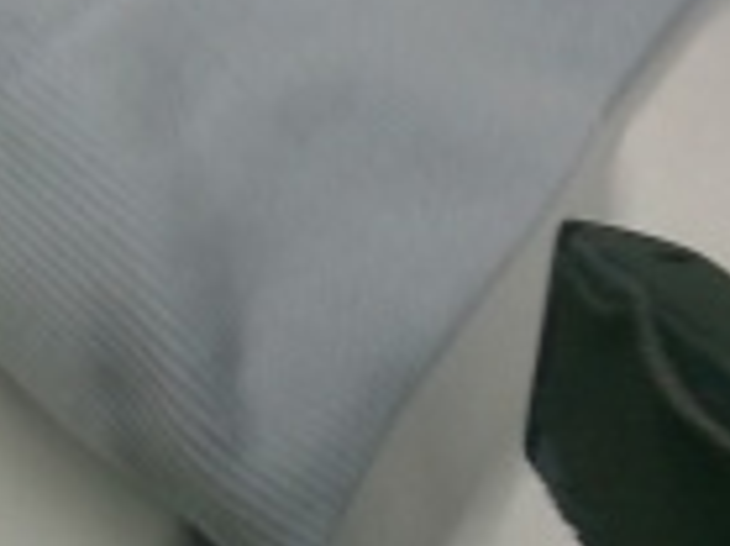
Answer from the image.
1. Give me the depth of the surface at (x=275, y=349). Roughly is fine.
Approximately 13 cm.
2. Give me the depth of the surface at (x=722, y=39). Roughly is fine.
Approximately 20 cm.
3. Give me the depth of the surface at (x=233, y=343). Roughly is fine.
Approximately 13 cm.
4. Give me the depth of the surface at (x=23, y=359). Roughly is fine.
Approximately 14 cm.
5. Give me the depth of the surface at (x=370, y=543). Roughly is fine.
Approximately 14 cm.
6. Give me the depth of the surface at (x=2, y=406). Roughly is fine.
Approximately 14 cm.
